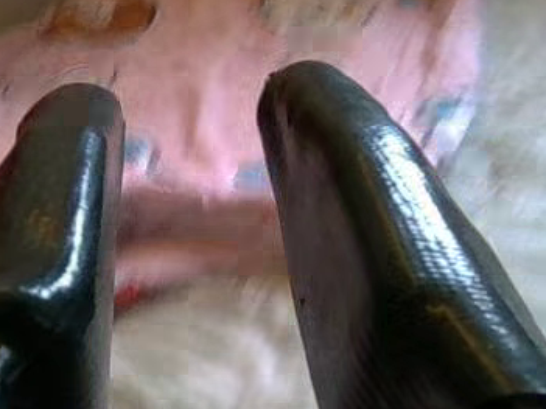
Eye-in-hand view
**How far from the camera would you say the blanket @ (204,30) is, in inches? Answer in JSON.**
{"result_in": 31.1}

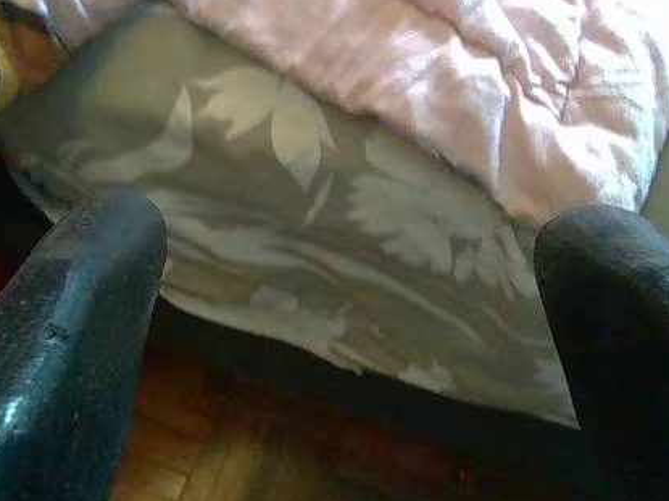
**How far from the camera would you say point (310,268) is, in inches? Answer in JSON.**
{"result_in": 13.9}

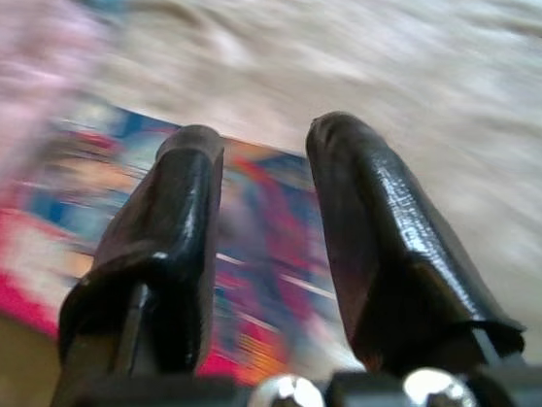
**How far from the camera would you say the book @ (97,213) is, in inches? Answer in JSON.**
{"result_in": 7.5}

